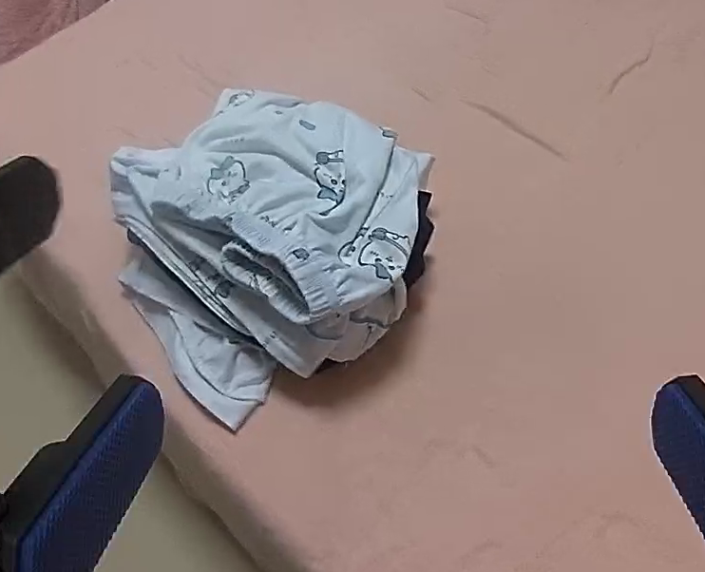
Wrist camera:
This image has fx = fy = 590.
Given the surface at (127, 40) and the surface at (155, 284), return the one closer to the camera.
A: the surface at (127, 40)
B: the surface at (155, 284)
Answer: B
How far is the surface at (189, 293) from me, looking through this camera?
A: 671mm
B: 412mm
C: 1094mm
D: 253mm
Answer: B
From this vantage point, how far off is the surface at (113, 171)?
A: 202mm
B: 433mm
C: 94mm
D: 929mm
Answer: B
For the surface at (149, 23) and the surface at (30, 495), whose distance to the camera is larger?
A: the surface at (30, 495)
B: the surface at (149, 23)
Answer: B
